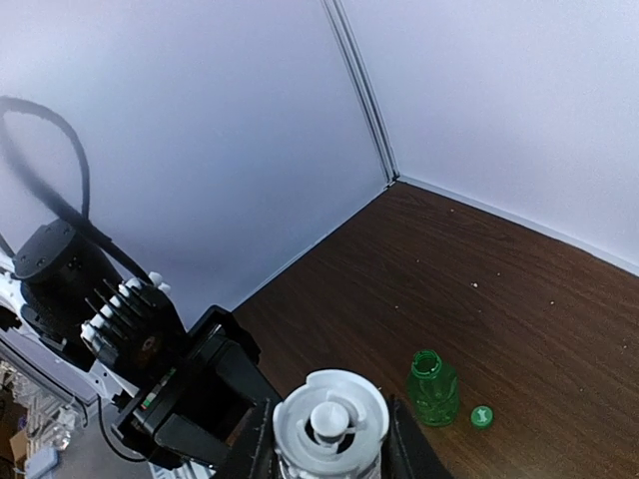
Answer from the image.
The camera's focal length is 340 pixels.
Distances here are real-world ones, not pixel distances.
The distance of the spot at column 607, row 109 from the spot at column 379, row 327 is about 19.8 inches.
Looking through the camera, the spot at column 607, row 109 is about 13.4 inches away.
From the camera's viewpoint, the farther of the spot at column 206, row 134 and the spot at column 99, row 326 is the spot at column 206, row 134.
